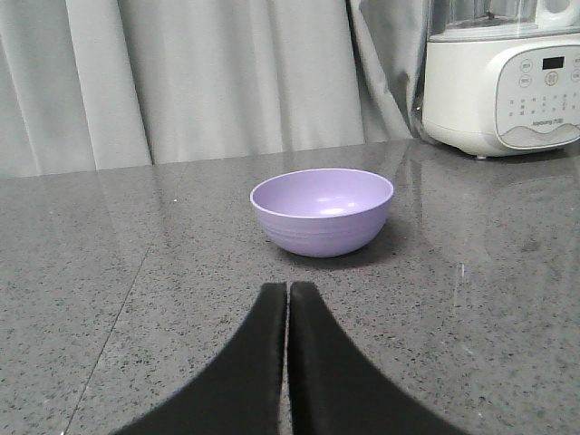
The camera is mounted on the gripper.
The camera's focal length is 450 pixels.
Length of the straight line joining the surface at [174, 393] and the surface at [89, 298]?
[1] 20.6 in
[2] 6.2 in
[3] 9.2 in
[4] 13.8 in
2
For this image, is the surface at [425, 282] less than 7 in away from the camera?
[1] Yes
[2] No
2
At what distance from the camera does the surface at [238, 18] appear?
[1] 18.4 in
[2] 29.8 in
2
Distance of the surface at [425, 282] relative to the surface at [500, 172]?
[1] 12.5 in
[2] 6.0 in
1
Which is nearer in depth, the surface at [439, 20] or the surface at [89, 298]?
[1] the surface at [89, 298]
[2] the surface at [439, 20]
1
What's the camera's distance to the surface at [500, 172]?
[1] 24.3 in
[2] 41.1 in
1
